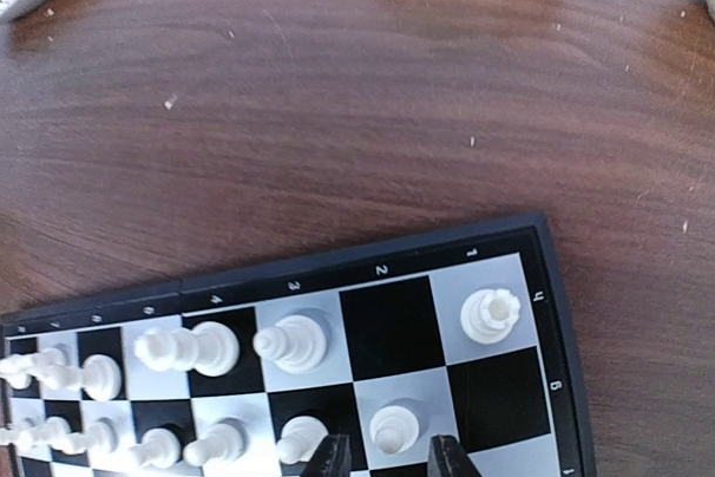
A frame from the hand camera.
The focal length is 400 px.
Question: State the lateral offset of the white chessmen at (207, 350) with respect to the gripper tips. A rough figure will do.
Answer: 6 cm to the left

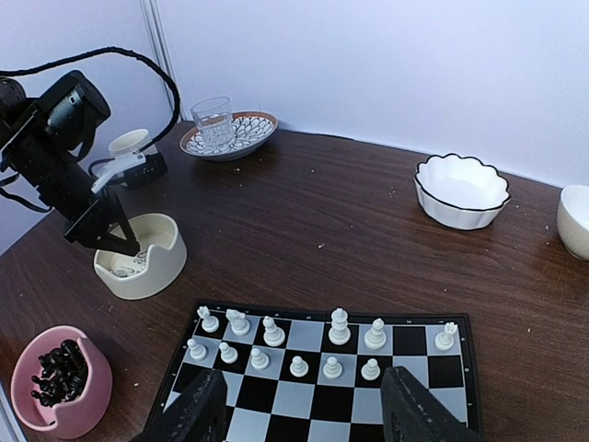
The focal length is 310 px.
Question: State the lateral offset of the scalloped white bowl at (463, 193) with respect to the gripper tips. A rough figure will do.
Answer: 24 cm to the right

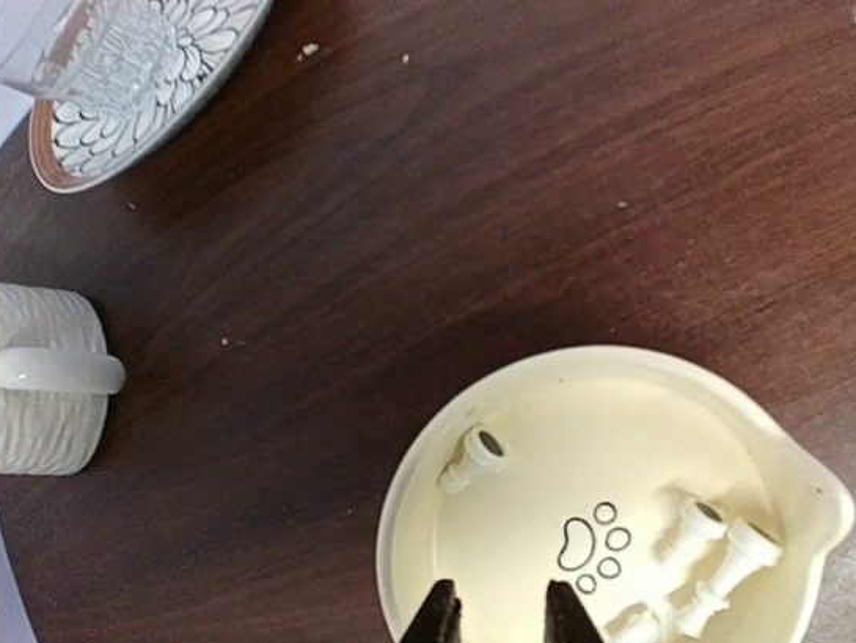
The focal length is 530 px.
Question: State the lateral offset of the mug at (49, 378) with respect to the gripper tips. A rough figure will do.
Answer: 18 cm to the left

